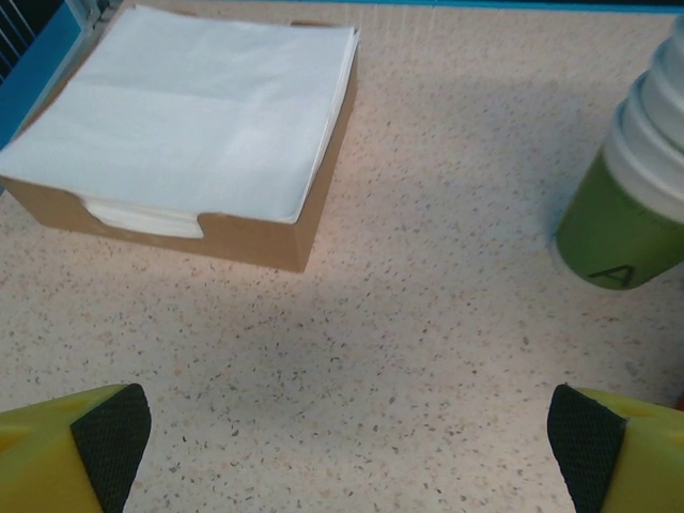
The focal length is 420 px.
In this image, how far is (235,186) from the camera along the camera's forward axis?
0.258 metres

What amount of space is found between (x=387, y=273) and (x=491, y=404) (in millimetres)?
105

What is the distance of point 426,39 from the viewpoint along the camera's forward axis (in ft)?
1.456

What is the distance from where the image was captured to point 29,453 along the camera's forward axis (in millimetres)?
62

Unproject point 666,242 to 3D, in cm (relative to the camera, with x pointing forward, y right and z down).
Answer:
(21.3, 16.8, -0.7)

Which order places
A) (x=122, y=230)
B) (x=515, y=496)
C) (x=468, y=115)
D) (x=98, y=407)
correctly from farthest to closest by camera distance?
(x=468, y=115)
(x=122, y=230)
(x=515, y=496)
(x=98, y=407)

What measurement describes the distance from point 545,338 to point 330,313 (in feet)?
0.455

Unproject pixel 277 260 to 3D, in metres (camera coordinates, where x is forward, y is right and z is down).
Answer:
(0.282, -0.044, 0.003)

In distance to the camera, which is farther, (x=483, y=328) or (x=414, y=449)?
(x=483, y=328)

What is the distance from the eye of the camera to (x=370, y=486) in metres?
0.220

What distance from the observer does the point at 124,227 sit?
0.278m

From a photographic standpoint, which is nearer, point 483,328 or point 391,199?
point 483,328

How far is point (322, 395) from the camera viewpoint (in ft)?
0.807

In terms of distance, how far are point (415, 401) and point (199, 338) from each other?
14.0 cm

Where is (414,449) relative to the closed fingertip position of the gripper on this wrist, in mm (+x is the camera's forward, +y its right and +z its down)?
(137, 39, 73)

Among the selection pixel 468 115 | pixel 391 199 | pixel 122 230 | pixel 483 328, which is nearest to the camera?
pixel 483 328

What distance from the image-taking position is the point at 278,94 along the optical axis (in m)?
0.302

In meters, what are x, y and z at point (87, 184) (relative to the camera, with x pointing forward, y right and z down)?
(0.259, -0.160, -0.045)

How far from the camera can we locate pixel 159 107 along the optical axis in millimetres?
294

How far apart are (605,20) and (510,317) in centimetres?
40.6

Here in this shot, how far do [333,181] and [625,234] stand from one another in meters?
0.201

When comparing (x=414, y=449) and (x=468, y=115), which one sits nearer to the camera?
(x=414, y=449)

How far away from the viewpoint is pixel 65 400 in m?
0.081

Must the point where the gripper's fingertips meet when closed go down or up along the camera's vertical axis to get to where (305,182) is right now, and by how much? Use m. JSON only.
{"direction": "up", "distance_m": 0.080}

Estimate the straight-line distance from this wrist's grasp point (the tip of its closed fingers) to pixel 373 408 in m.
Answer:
0.159

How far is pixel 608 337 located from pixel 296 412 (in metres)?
0.203

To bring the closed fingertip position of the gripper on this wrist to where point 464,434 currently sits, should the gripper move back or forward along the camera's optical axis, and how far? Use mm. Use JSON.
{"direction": "forward", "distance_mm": 141}
